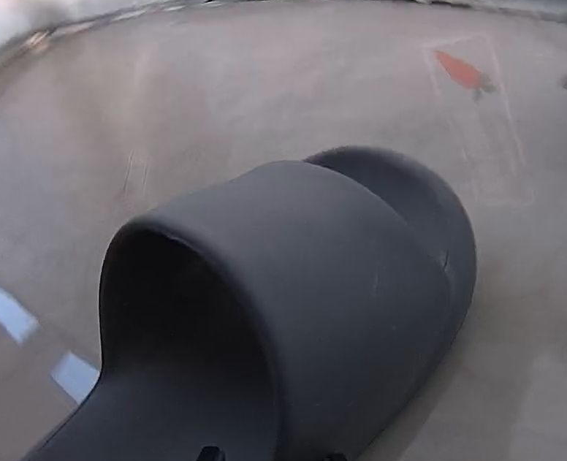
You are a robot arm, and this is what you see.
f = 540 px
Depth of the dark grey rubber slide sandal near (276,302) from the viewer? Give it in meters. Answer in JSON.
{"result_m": 0.127}
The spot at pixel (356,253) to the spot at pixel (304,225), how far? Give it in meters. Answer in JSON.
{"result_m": 0.016}
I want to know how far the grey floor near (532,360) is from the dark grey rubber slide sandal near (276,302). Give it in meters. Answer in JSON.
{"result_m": 0.121}
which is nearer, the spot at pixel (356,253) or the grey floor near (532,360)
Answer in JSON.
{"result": "spot at pixel (356,253)"}
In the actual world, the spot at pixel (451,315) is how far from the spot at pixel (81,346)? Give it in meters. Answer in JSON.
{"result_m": 0.171}
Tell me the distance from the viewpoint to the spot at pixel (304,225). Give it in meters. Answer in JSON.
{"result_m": 0.148}
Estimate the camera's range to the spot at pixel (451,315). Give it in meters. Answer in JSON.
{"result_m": 0.182}
